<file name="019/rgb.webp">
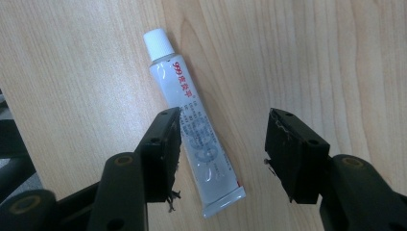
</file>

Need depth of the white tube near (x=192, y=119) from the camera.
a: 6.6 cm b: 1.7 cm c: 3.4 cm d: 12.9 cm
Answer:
d
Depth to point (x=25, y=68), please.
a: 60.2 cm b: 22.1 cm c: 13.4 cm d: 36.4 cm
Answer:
c
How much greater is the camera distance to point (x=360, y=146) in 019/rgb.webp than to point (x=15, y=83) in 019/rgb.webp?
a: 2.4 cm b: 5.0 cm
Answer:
a
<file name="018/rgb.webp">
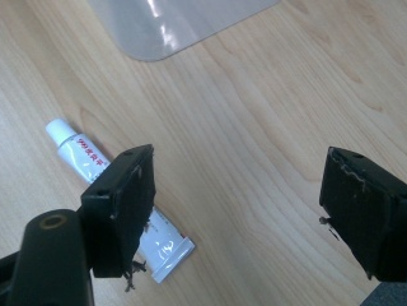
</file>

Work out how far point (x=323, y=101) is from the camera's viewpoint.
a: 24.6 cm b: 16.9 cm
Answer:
a
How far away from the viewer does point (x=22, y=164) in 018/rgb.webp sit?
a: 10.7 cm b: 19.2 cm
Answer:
b
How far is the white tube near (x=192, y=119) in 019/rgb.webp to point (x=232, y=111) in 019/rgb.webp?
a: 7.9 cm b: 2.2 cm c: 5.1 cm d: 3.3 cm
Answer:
d
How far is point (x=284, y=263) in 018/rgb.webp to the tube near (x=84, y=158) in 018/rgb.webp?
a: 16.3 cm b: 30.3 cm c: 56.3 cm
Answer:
a
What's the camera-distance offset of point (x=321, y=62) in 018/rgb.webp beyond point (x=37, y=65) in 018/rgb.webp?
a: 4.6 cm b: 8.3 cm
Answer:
a
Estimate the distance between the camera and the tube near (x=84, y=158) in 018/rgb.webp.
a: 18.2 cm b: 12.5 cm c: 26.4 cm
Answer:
a
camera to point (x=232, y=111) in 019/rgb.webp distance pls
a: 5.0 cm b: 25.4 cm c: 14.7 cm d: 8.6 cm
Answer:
c
